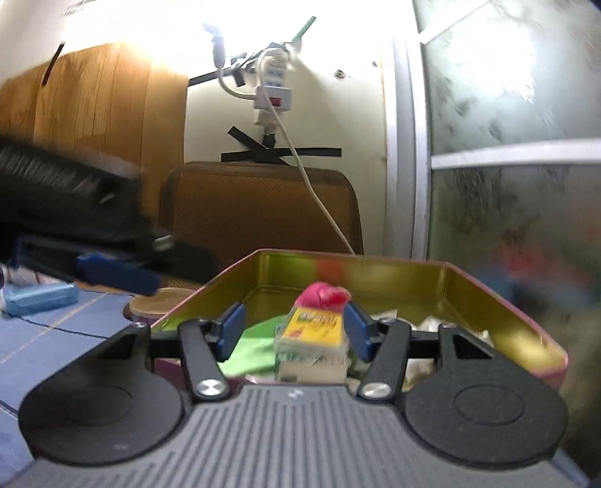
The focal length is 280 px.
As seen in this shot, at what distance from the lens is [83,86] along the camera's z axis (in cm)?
40.7

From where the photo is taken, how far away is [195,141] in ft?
1.583

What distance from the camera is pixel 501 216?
299 millimetres

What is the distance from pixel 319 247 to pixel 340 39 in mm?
460

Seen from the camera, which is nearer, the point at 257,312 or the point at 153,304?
the point at 153,304

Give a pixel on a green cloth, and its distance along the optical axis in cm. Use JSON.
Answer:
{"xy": [252, 349], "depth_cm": 22.3}

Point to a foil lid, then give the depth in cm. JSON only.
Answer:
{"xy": [162, 300], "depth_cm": 26.3}

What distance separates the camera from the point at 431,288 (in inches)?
14.76

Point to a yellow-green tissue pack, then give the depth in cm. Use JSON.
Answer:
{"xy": [314, 327], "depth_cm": 22.2}

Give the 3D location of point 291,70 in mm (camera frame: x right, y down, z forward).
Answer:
(-9, -342, 490)

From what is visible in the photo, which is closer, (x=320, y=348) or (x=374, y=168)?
(x=320, y=348)

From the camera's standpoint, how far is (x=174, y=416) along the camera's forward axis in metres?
0.044

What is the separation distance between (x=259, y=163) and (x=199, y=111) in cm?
16.1

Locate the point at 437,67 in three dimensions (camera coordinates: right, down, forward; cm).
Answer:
(26.5, -32.3, 39.7)

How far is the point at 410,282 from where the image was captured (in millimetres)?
384

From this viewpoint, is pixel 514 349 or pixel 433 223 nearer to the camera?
pixel 514 349

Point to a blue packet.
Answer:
(38,298)

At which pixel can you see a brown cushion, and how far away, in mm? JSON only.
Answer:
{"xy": [259, 210], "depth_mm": 469}

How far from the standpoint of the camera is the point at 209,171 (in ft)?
1.551

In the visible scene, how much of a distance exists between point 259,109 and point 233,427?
48.7 cm

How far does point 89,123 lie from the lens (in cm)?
42.9

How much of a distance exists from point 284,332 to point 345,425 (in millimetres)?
171
